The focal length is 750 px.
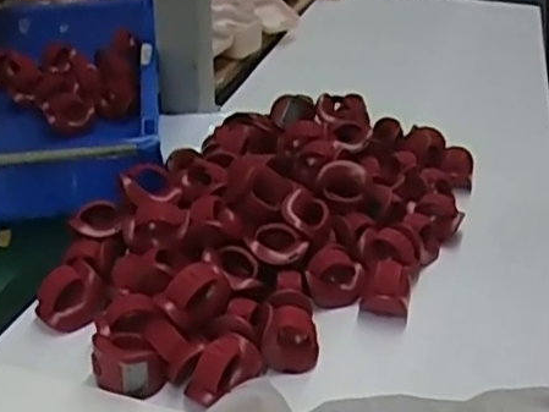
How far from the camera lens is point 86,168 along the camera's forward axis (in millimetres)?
517

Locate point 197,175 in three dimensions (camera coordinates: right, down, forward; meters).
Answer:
(-0.053, -0.021, 0.518)

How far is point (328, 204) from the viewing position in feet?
1.633

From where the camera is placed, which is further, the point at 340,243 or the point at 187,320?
the point at 340,243

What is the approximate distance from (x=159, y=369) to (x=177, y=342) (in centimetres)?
1.8

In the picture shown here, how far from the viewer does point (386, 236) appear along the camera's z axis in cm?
48.0

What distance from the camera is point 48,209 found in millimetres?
542

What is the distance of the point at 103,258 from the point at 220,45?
0.409 meters

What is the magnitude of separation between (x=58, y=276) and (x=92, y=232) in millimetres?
41

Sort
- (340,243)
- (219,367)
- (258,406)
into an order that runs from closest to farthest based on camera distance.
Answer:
1. (258,406)
2. (219,367)
3. (340,243)

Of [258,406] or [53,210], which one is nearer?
[258,406]

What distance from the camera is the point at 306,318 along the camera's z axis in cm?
41.6

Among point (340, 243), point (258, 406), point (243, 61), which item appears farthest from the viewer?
point (243, 61)

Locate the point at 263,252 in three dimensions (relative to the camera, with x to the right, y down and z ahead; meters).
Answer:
(-0.007, 0.028, 0.451)

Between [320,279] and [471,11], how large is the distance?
79.6 cm

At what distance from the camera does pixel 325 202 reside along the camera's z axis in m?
0.493

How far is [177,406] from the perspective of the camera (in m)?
0.390

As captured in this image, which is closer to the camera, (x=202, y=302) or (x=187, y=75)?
(x=202, y=302)

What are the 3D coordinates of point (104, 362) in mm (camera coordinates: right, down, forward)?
(-89, 82, 391)

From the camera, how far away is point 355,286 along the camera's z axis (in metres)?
0.471

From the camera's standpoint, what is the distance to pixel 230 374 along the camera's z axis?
0.389 metres

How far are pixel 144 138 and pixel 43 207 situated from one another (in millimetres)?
93

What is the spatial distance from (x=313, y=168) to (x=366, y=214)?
2.63 inches
